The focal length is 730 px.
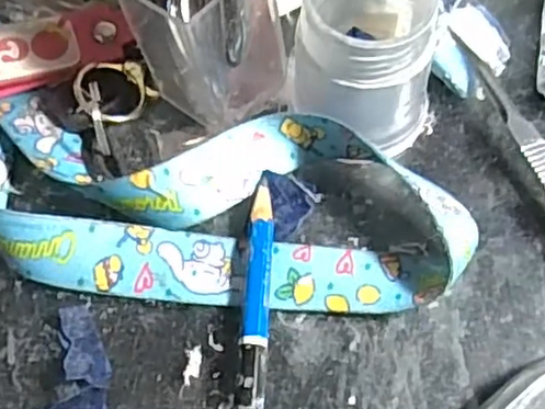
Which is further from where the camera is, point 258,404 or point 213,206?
point 213,206

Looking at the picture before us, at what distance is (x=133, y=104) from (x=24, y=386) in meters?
0.092

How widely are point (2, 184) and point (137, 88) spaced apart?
5.2cm

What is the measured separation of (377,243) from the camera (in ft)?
0.705

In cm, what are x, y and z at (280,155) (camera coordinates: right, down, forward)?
(0.2, -1.5, 22.2)

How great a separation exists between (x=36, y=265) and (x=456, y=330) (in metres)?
0.120

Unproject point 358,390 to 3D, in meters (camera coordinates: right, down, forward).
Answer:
(0.023, 0.051, 0.198)

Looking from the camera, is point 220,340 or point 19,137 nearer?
point 220,340

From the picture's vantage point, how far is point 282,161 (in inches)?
8.78

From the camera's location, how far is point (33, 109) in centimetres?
23.7

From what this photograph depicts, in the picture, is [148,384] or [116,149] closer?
[148,384]

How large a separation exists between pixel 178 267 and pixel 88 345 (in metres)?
0.033

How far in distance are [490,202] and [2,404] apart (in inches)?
6.01

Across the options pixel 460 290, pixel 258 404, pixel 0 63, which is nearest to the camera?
pixel 258 404

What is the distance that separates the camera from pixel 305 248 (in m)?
0.214

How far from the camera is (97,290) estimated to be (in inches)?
8.21

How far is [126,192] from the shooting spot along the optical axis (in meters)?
0.203

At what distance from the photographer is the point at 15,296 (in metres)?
0.211

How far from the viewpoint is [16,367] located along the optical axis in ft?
0.662

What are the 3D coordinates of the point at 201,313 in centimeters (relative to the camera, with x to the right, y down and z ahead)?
(-2.0, 3.1, 20.7)

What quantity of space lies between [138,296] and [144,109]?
0.064 metres

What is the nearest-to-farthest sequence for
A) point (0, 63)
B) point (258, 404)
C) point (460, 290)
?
1. point (258, 404)
2. point (460, 290)
3. point (0, 63)

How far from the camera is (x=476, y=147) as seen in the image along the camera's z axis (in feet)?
0.766
